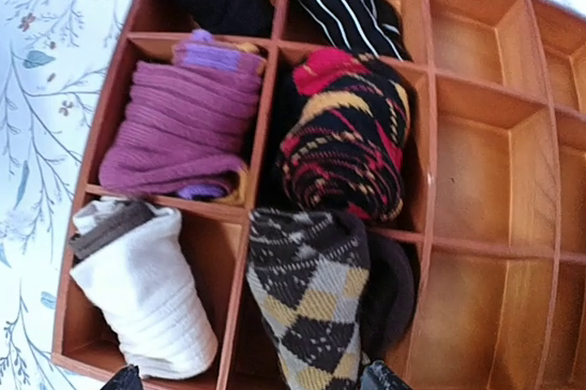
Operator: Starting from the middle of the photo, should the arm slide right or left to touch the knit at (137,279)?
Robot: left
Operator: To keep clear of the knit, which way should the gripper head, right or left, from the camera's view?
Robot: right
